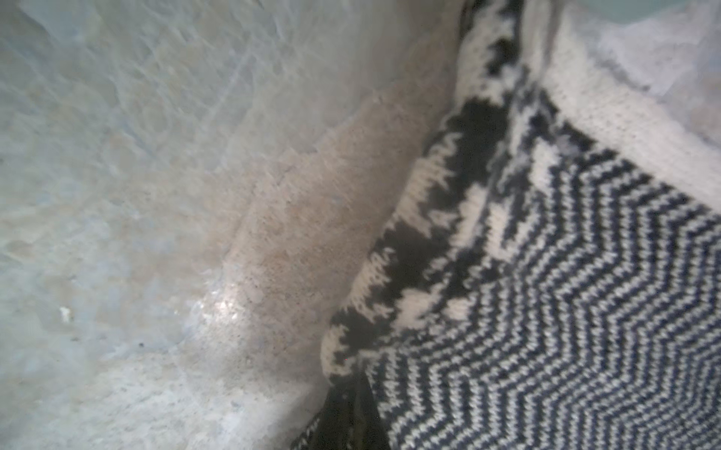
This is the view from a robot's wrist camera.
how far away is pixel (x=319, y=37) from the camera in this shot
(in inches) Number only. 2.8
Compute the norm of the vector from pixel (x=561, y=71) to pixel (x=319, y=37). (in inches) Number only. 2.9
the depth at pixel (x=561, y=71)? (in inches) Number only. 3.1
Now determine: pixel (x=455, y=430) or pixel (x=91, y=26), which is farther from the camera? pixel (x=455, y=430)
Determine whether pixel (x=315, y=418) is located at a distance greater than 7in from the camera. Nope.
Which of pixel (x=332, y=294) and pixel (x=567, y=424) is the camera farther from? pixel (x=567, y=424)
